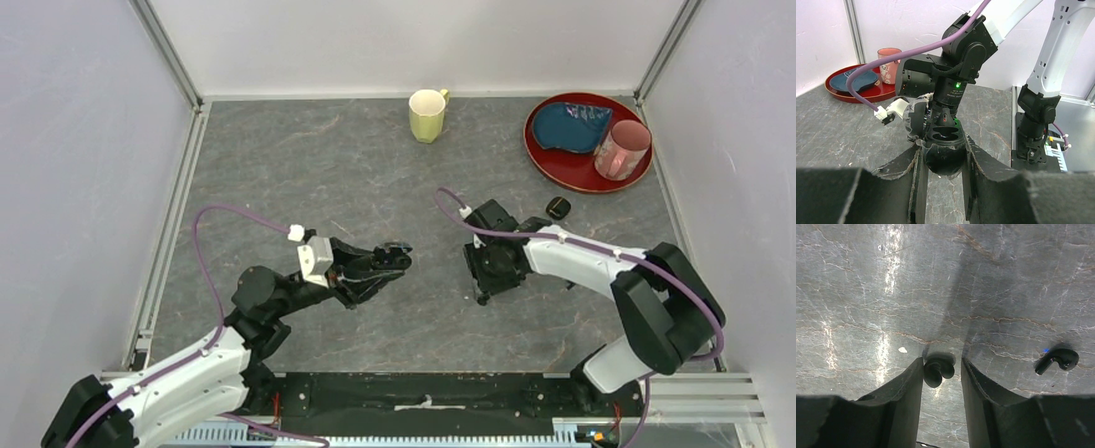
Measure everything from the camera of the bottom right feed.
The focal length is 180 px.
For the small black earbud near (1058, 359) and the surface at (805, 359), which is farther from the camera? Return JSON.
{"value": "surface at (805, 359)"}
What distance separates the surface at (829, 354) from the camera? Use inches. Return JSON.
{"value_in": 6.5}
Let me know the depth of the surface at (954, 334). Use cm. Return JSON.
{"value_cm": 13.7}
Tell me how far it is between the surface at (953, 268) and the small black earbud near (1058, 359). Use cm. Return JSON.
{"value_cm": 9.6}
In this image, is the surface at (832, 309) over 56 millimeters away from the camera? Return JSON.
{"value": true}
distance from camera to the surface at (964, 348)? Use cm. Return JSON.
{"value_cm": 14.4}
